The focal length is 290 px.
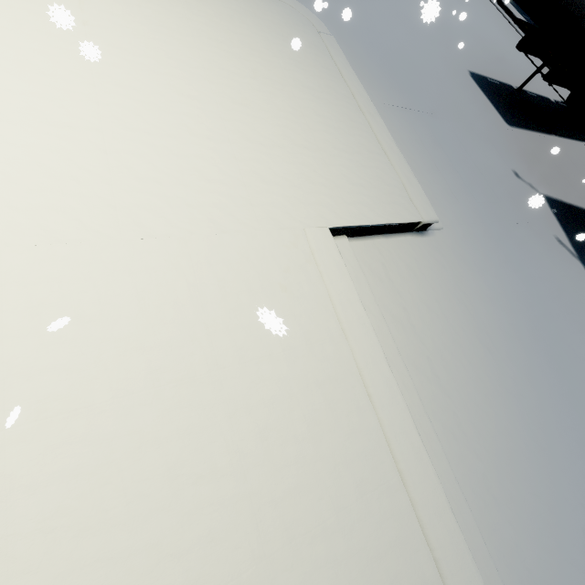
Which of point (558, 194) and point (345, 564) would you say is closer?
point (345, 564)

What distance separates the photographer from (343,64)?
206 inches

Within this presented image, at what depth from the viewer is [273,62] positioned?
4.44 metres

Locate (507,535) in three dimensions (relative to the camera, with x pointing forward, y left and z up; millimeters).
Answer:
(2906, -2139, -2411)

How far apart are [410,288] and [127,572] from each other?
3715mm

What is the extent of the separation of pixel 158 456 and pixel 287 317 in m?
1.42

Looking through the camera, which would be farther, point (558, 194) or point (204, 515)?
point (558, 194)

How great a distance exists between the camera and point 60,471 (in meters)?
1.71

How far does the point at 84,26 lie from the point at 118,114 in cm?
135

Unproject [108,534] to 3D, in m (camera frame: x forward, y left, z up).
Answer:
(1.67, 1.05, -1.38)

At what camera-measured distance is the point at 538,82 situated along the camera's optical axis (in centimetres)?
1193

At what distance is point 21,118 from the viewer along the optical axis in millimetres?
2541

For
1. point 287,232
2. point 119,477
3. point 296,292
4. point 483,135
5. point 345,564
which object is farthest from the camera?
point 483,135

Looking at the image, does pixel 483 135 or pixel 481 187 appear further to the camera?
pixel 483 135

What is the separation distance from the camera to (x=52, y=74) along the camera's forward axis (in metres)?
2.85

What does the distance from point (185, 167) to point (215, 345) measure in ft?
6.15

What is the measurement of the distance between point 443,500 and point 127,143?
14.2 ft

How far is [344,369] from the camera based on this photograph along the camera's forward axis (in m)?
2.69

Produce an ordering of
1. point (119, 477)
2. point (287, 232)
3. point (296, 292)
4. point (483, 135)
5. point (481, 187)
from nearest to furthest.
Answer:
point (119, 477)
point (296, 292)
point (287, 232)
point (481, 187)
point (483, 135)

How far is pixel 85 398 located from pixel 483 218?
6.38 metres

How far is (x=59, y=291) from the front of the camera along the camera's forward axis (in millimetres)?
2086

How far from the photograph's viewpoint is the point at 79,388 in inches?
75.0

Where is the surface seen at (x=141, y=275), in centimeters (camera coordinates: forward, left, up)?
(236, 122, 14)
